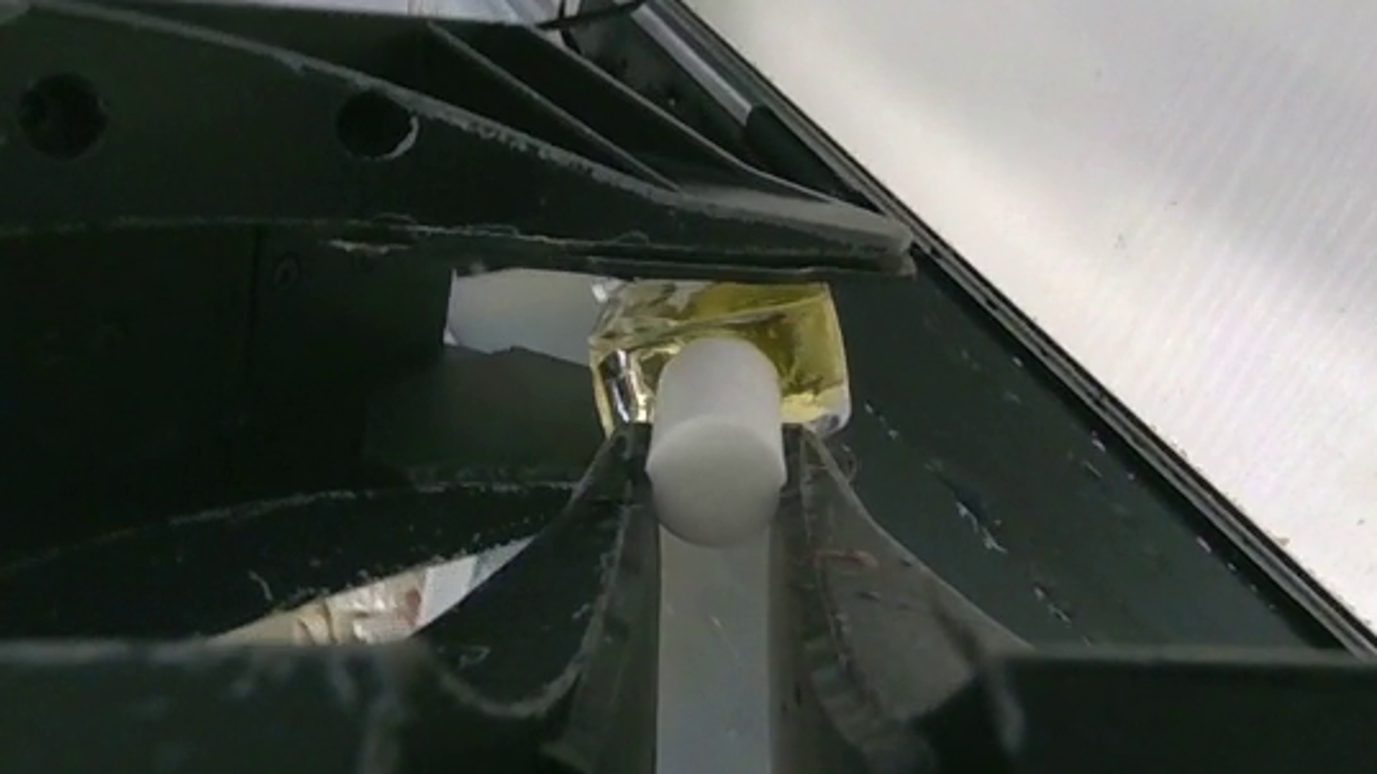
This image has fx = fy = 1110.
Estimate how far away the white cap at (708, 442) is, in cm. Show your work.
Actual span ≈ 1.4 cm
Endpoints: (652, 442), (780, 442)
Span in pixels = 780 − 652 = 128 px
Depth = focal length × actual span ÷ span in pixels = 1110 × 1.4 ÷ 128 = 12.1 cm
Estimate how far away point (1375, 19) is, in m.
0.27
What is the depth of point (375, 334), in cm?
17.5
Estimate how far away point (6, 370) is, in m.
0.12
